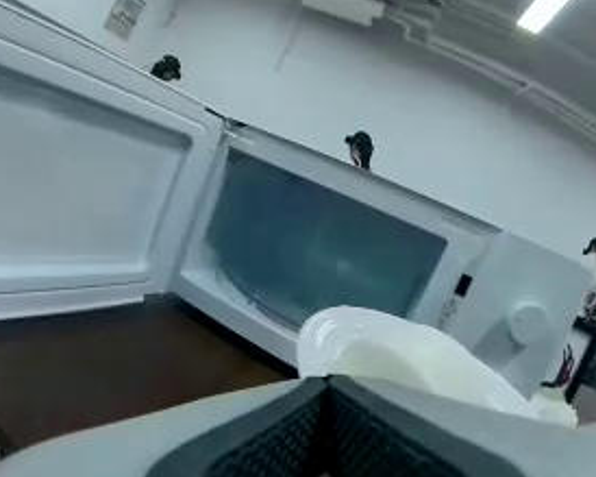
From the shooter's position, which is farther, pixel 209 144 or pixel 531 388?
pixel 209 144

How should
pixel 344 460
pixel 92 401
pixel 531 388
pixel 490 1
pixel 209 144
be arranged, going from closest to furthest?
pixel 344 460
pixel 92 401
pixel 531 388
pixel 209 144
pixel 490 1

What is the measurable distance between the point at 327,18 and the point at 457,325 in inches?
160.52

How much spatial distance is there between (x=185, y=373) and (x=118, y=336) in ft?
0.27

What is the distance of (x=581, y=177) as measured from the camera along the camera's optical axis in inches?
112.72

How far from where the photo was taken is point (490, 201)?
3154mm

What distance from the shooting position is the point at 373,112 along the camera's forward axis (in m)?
3.36

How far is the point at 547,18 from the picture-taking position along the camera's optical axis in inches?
70.17

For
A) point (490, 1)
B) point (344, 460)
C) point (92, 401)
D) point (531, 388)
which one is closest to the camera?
point (344, 460)

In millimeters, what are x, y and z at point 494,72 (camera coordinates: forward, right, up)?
(2820, 2034, 1727)

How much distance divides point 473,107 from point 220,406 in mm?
3845

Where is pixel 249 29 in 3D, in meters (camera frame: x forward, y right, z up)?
(3.611, -0.650, 2.559)

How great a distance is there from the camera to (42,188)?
0.25 meters

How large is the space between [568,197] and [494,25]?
204.1cm

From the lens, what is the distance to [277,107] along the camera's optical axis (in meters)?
3.62

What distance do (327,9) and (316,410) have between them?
13.687 ft

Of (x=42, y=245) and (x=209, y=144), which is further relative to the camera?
(x=209, y=144)

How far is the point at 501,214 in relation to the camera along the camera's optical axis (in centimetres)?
314.0

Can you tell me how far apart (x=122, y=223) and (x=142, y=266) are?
63 millimetres

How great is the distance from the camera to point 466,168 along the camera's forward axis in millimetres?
3181

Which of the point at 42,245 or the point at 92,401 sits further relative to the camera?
the point at 42,245

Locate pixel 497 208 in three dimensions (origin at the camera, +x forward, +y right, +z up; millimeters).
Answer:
(3143, 2133, 311)

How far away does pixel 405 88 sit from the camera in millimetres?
3249
